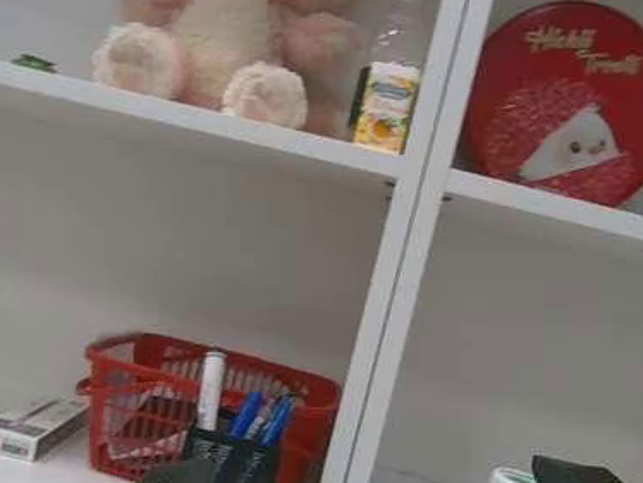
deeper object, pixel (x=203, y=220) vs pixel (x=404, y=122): pixel (x=203, y=220)
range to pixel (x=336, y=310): 31 inches
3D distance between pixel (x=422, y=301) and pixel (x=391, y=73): 11 inches
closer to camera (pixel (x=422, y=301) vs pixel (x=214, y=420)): pixel (x=214, y=420)
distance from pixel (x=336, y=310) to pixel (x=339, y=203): 5 inches
